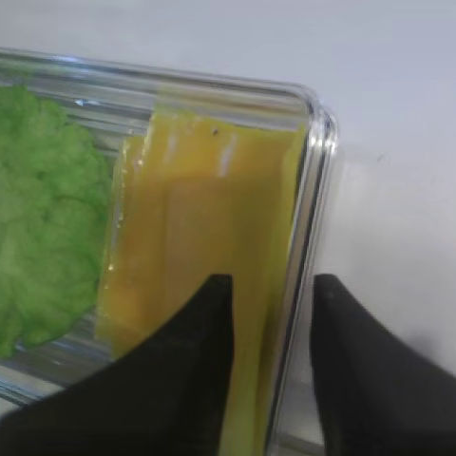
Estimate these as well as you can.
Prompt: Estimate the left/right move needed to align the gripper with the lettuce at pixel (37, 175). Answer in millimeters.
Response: Left by 100mm.

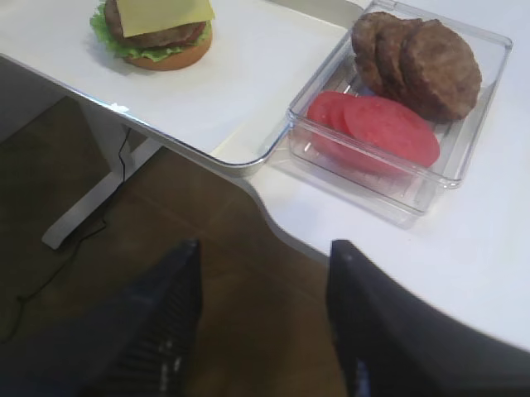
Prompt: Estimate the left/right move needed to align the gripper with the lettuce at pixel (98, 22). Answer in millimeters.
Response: Left by 157mm.

